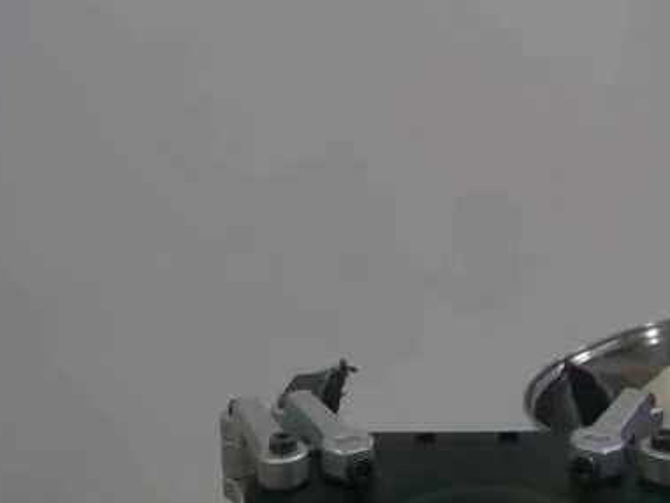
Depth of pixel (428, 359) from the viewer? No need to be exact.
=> 70 cm
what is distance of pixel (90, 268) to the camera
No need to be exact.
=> 70 cm
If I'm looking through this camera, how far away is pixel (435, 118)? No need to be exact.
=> 67 cm
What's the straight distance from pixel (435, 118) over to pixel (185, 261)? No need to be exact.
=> 33 cm
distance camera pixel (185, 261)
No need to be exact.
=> 69 cm
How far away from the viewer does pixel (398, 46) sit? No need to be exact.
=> 67 cm
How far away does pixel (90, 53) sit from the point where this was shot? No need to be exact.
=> 68 cm
